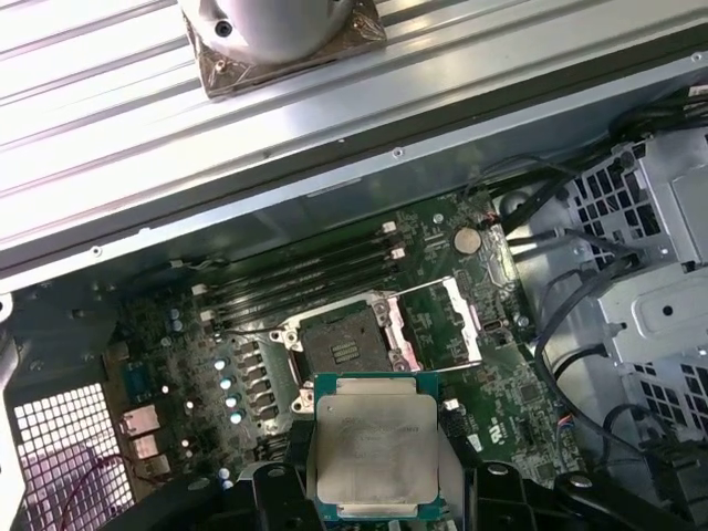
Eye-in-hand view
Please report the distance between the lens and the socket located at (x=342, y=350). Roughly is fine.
Roughly 33 centimeters from the viewpoint.
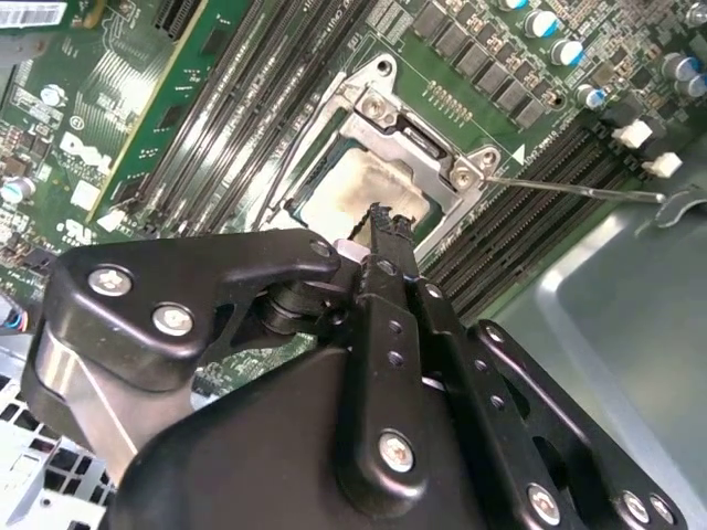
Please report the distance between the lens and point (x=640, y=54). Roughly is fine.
Roughly 16 centimeters from the viewpoint.
